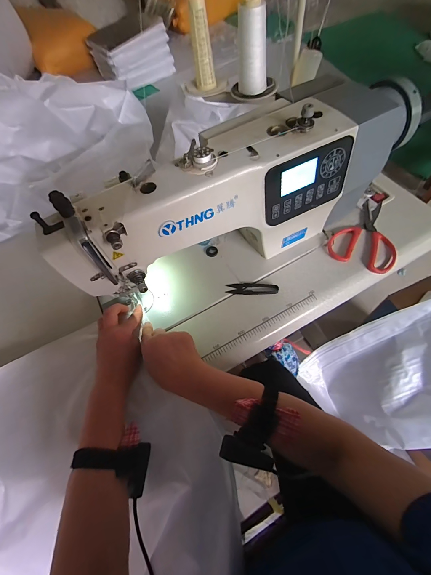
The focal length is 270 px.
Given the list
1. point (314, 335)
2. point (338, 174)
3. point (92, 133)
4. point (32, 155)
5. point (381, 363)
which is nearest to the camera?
point (338, 174)

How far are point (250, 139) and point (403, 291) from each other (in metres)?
0.620

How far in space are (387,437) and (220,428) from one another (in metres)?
0.512

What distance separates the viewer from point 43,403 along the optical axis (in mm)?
444

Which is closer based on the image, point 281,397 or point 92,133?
point 281,397

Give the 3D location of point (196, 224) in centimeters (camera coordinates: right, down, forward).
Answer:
(-2.7, -9.0, 38.1)

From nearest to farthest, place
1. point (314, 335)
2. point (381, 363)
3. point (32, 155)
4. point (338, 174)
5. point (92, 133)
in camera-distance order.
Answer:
point (338, 174)
point (381, 363)
point (32, 155)
point (92, 133)
point (314, 335)

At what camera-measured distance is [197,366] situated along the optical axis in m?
0.386

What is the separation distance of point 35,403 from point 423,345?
2.635 feet

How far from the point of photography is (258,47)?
0.608 m

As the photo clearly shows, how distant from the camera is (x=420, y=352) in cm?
61.8

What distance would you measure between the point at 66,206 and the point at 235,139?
24.9 cm

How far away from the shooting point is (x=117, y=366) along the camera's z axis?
41.9cm

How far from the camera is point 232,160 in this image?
1.199 ft

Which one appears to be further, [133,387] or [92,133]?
[92,133]

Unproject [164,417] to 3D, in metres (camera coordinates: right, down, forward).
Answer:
(-0.081, 0.206, 0.420)

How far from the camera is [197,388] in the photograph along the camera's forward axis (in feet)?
1.234

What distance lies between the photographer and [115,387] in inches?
15.93

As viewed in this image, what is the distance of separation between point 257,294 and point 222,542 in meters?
0.382

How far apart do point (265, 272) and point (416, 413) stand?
1.549 ft

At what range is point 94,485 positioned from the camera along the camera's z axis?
1.101ft

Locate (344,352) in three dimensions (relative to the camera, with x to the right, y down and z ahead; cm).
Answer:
(34.7, 17.7, 71.7)

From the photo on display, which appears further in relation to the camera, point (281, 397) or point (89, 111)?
point (89, 111)
